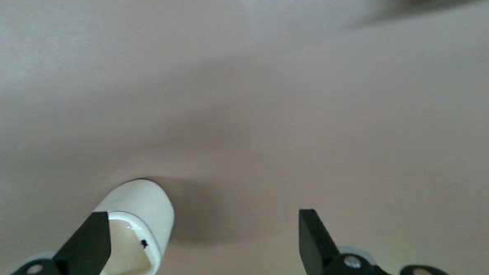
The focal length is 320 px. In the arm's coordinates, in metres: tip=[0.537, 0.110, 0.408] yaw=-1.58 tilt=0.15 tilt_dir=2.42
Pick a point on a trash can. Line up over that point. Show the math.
Trash can: pixel (134, 231)
Where the gripper would land: (245, 71)
Error right in the picture ≈ -0.164 m
Error up in the picture ≈ -0.222 m
Picture right, in the arm's axes = (cos(yaw), sin(yaw)) = (cos(-1.58), sin(-1.58)) = (-0.009, -1.000)
Picture up, in the arm's axes = (-sin(yaw), cos(yaw)) = (1.000, -0.009)
Move = error right * picture right + error up * picture up = -0.164 * (-0.009, -1.000) + (-0.222) * (1.000, -0.009) = (-0.221, 0.166) m
Goal = tip + move = (0.537, 0.110) + (-0.221, 0.166) = (0.316, 0.276) m
Distance to move = sqrt((-0.221)^2 + 0.166^2) = 0.276 m
Lined up to begin with (within 0.02 m)? 0.276 >= 0.02, so no
